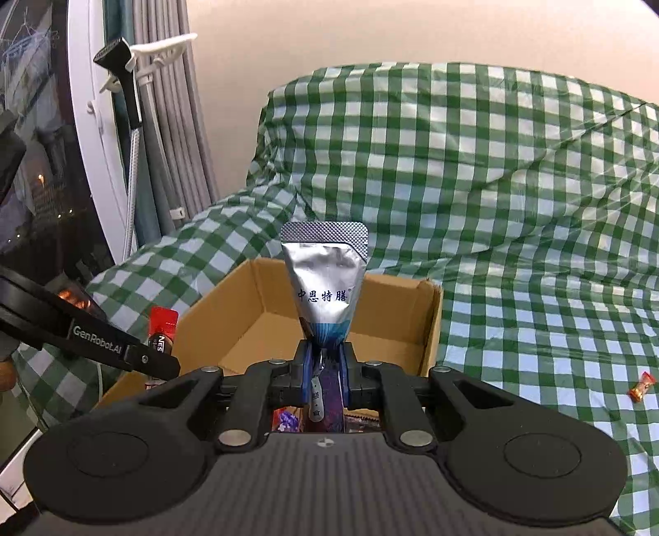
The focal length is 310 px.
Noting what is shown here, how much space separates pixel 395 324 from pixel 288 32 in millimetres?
810

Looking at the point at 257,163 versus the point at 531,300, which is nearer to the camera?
the point at 531,300

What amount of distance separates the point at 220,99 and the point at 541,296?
104.5cm

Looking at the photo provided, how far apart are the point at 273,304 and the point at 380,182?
0.32m

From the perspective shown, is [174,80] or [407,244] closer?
[407,244]

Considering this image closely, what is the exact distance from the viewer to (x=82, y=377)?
0.25 m

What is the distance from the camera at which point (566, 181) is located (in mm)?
438

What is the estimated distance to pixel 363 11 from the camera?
1.835ft

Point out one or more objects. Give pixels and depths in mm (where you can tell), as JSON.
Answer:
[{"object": "silver pouch", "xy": [325, 280]}, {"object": "thin red sachet", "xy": [161, 330], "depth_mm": 206}]

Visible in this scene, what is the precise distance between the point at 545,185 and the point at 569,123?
14.9cm

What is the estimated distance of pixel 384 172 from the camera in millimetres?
589

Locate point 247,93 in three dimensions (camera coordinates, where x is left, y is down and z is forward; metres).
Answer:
(0.241, -0.562, 0.810)

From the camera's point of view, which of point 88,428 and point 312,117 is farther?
point 312,117

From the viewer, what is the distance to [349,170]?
614 mm

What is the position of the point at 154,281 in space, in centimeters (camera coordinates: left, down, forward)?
(23.4, 0.8, 37.4)

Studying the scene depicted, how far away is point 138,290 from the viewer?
0.35 m

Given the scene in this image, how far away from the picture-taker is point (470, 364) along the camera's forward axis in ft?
1.30

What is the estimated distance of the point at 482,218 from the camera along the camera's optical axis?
0.53 metres
